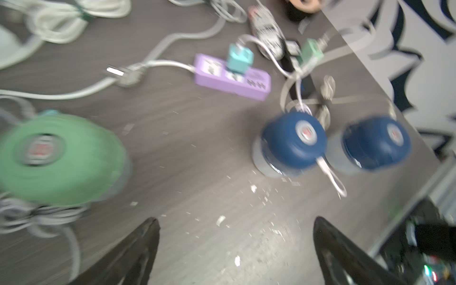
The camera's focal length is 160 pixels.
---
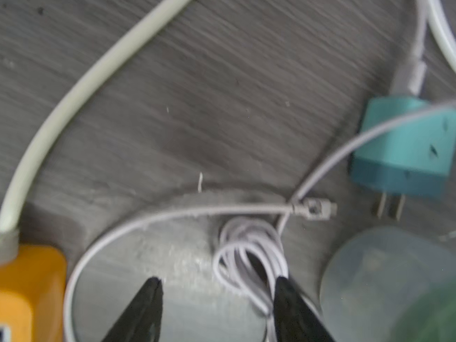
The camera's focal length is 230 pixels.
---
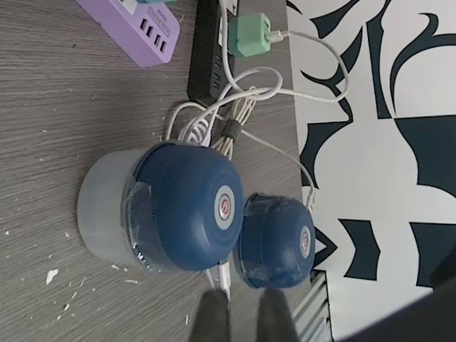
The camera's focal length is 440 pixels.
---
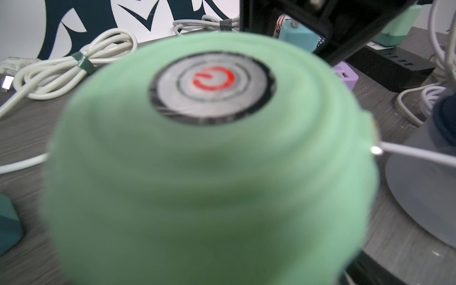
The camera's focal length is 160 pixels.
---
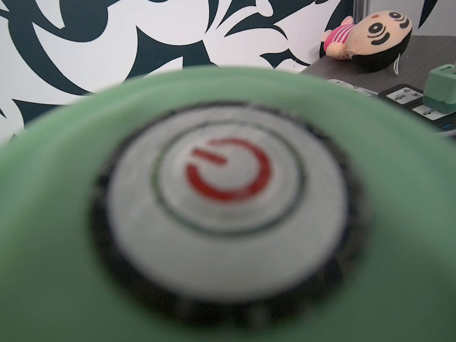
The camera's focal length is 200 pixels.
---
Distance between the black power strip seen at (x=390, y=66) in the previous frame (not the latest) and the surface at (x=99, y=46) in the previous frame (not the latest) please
0.446 m
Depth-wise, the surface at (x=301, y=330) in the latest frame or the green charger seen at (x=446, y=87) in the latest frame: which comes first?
the surface at (x=301, y=330) in the latest frame
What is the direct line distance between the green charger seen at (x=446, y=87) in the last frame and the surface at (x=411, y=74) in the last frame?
0.187 m
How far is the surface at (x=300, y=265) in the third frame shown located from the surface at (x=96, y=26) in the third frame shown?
0.291 m
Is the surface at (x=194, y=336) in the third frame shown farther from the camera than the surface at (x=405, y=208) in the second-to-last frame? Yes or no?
no
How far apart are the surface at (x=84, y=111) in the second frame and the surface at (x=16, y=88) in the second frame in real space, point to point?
0.029 m
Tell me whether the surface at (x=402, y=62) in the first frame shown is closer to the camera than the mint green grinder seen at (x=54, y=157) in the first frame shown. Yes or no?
no
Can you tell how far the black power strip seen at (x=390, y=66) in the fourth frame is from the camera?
0.225 m
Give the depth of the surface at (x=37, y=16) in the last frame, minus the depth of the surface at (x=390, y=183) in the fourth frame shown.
0.191 m
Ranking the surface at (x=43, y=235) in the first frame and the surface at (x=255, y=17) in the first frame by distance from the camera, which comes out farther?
the surface at (x=255, y=17) in the first frame
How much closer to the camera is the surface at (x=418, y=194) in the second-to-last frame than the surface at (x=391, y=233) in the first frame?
0.220 m
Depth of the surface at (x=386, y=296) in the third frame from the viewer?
0.824 m
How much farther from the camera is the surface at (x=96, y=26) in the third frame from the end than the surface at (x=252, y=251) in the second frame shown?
0.233 m
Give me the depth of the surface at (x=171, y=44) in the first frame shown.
0.359 m
